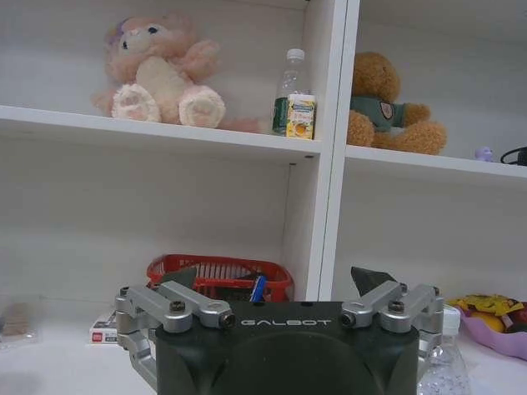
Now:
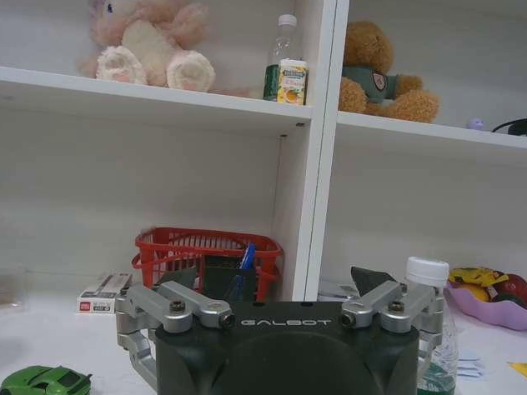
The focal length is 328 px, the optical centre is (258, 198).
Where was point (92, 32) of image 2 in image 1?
[108, 67]
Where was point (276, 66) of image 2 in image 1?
[285, 99]
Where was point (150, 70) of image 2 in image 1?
[163, 104]
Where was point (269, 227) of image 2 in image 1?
[279, 253]
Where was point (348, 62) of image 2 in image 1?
[355, 91]
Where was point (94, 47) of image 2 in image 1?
[109, 81]
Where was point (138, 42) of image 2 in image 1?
[152, 77]
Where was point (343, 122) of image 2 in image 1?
[352, 155]
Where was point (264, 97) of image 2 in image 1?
[273, 128]
